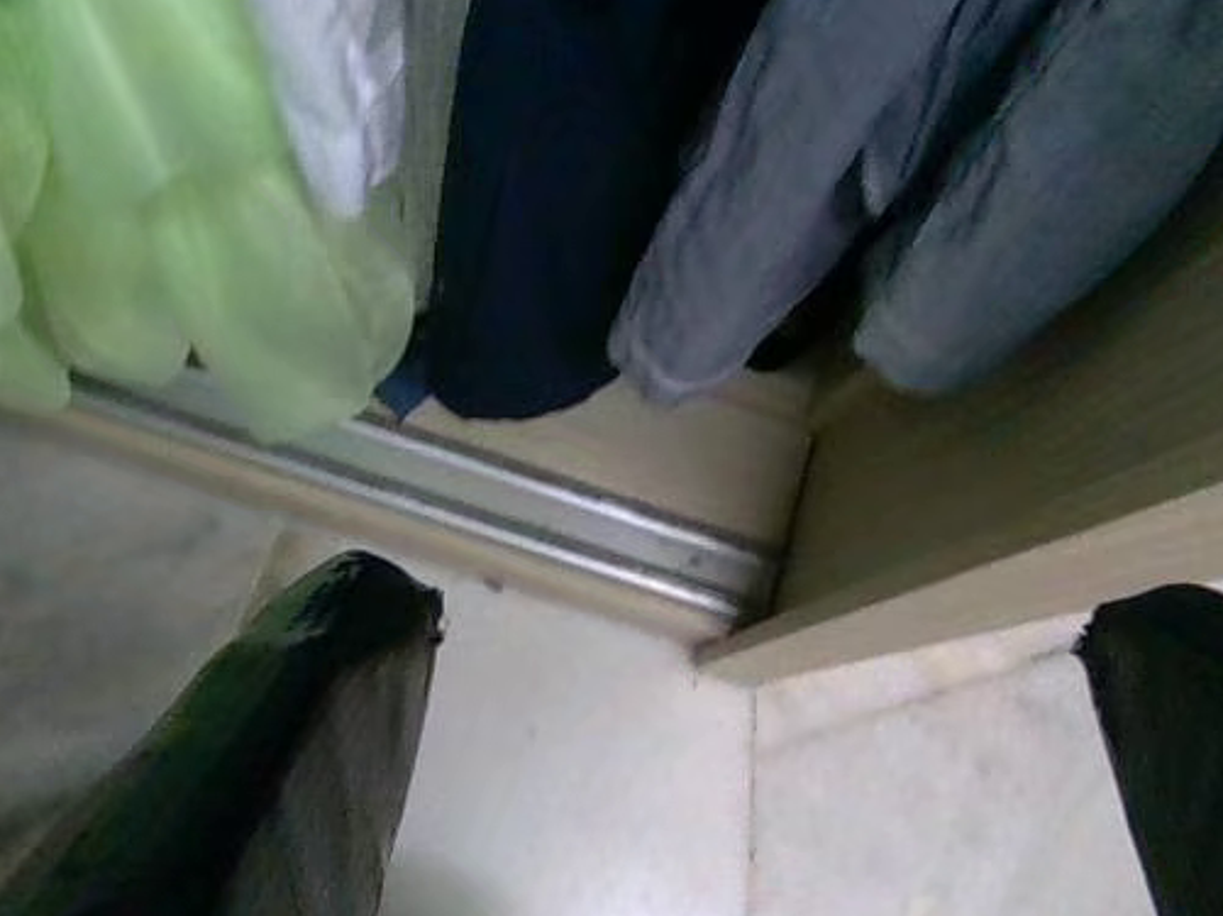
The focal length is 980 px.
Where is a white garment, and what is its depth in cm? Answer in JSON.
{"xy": [333, 42], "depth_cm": 27.8}
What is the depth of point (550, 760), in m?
0.675
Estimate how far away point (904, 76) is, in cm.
24.0
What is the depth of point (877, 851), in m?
0.722
